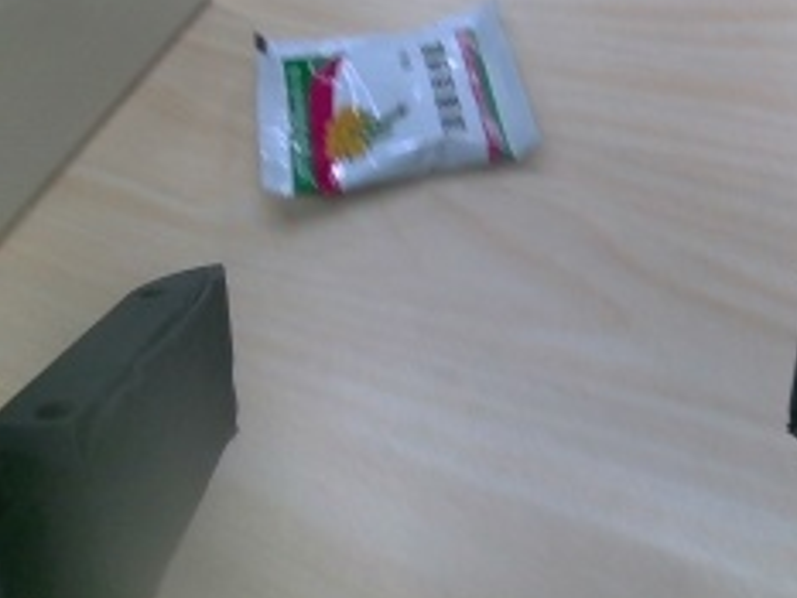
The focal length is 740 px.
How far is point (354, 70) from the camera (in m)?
0.235
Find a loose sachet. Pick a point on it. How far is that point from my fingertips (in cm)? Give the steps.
Where the fingertips would meet: at (505, 316), depth ≈ 11.2 cm
Loose sachet: at (395, 100), depth ≈ 22.5 cm
Ahead = object depth - fingertip depth = 22.5 - 11.2 = 11.3 cm
Right of the fingertips ≈ -2.4 cm
Down from the fingertips ≈ -5.7 cm
Total distance = sqrt(ahead^2 + right^2 + down^2) = sqrt(11.3^2 + (-2.4)^2 + (-5.7)^2) = 12.9 cm
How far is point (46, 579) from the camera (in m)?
0.068
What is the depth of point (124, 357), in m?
0.075
